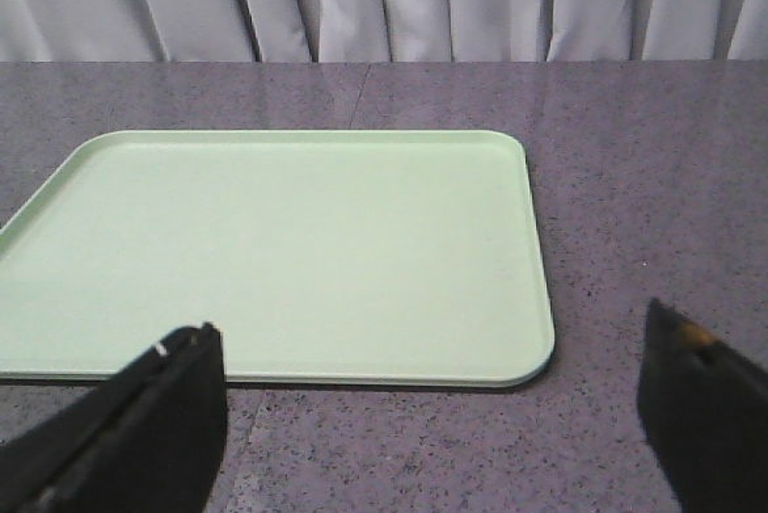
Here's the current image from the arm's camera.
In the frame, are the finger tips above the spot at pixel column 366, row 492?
yes

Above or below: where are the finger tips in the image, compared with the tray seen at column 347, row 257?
below

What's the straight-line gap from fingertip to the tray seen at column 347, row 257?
approximately 32.5 cm

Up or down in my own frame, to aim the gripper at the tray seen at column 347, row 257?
down

